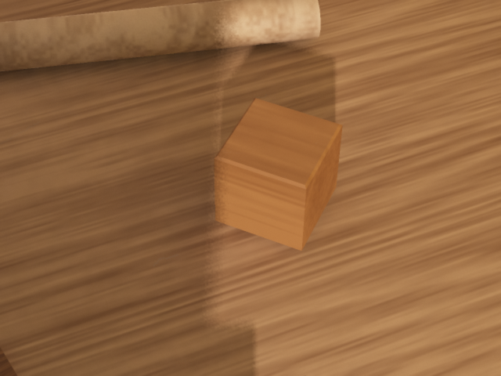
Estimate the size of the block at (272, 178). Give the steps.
True size ~ 5.8 cm
Endpoints: (253, 234), (296, 111)
Size in pixels = sqrt((296 - 253)**2 + (234 - 111)**2) = 130 px
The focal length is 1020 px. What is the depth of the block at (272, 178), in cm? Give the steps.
Distance = focal length * true size / size in pixels = 1020 * 5.8 / 130 = 45.5 cm
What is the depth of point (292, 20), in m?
0.536
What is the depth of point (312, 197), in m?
0.441
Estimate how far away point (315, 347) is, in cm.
42.1
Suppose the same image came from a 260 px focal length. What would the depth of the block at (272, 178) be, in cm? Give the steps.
Distance = focal length * true size / size in pixels = 260 * 5.8 / 130 = 11.6 cm
